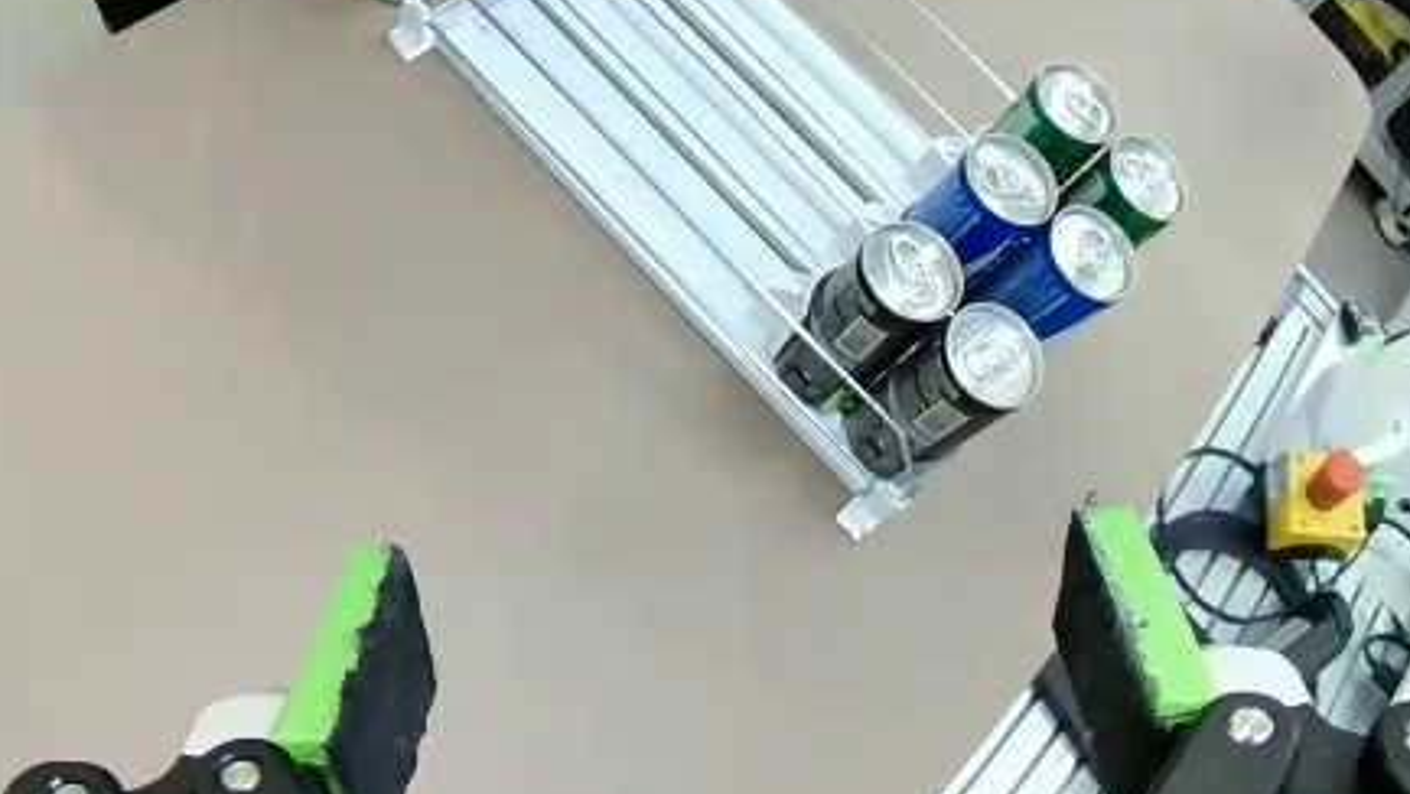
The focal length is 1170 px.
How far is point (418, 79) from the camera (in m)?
0.651
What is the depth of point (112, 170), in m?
0.568
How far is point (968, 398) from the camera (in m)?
0.519
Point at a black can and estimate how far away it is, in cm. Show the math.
Position in the image: (903, 278)
Edge pixels: (829, 274), (900, 350)
Size in pixels = √((900 - 829)² + (350 - 274)²) = 104 px
Physical size ≈ 5.0 cm
Distance = focal length × physical size / size in pixels = 1170 × 5.0 / 104 = 56.2 cm
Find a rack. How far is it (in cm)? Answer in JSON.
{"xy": [695, 112], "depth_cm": 69.3}
